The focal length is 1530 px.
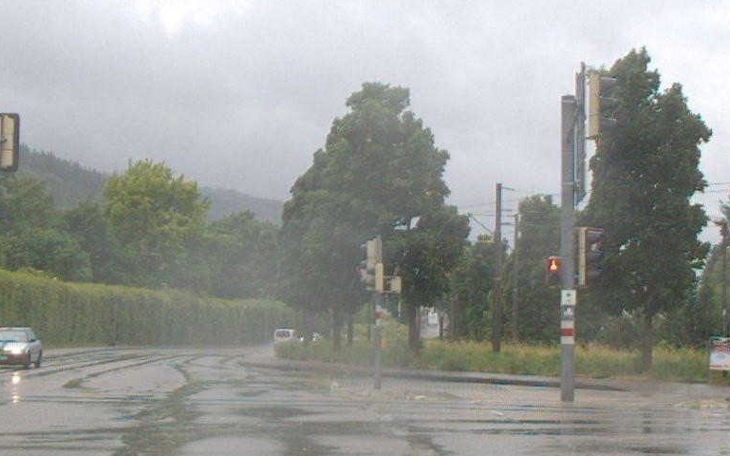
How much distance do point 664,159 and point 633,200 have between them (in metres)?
1.57

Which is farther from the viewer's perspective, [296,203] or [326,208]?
[296,203]

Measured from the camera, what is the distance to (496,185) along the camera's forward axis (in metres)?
64.5

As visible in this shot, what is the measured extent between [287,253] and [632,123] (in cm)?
2257

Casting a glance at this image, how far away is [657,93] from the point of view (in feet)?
152

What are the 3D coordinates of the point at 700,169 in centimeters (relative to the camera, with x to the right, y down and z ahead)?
(1012, -166, 4715)

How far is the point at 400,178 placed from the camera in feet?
173

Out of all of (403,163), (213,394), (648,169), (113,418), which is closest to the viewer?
(113,418)

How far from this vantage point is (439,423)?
22872mm

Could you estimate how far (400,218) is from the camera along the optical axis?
177 ft

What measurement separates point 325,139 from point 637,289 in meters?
22.3

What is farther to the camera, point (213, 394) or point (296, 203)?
point (296, 203)

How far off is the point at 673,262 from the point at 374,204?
13.1 meters

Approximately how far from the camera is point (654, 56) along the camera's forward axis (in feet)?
151

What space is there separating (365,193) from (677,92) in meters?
12.1

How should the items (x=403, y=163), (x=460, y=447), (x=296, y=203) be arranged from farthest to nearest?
(x=296, y=203)
(x=403, y=163)
(x=460, y=447)

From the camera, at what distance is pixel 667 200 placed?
4554 centimetres

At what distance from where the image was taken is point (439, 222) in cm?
5405

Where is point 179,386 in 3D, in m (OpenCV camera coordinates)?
(-4.36, 3.55, 35.80)

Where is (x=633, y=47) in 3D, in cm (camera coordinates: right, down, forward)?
(789, -507, 4602)

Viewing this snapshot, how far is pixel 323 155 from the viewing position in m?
64.9

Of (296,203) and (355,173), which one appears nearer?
(355,173)

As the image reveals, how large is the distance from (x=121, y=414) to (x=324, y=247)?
2885 centimetres
